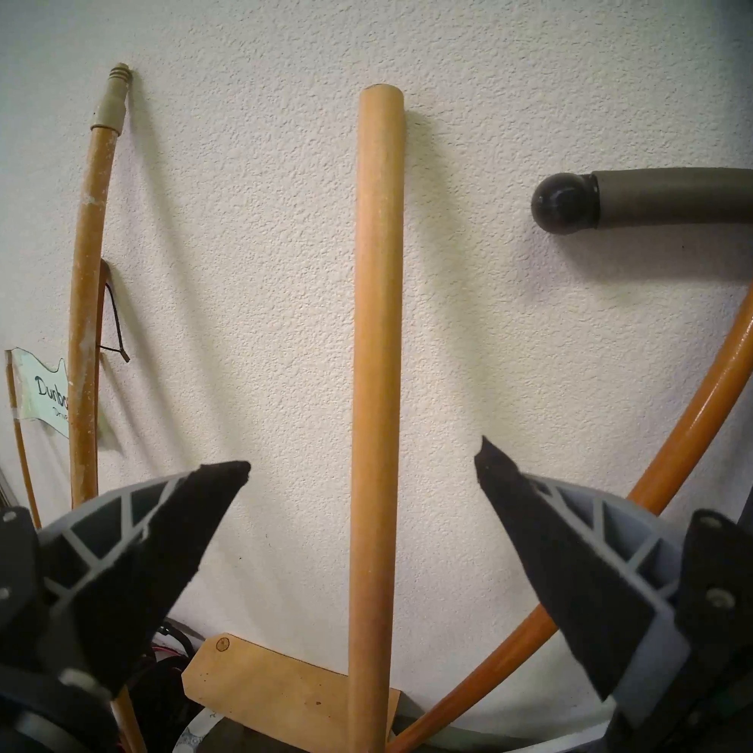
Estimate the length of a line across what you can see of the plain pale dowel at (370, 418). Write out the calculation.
Real size ≈ 3.0 cm
Endpoints: (352, 418), (399, 419)
Size in the image = √((399 - 352)² + (419 - 418)²) = 47 px
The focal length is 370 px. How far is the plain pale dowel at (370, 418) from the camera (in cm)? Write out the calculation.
Depth = focal length · real size / size in the image = 370 · 3.0 / 47 = 23.6 cm
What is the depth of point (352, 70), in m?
0.244
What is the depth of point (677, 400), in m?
0.252
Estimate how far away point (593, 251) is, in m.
0.238
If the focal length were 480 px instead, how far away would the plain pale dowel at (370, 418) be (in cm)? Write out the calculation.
Depth = focal length · real size / size in the image = 480 · 3.0 / 47 = 30.6 cm
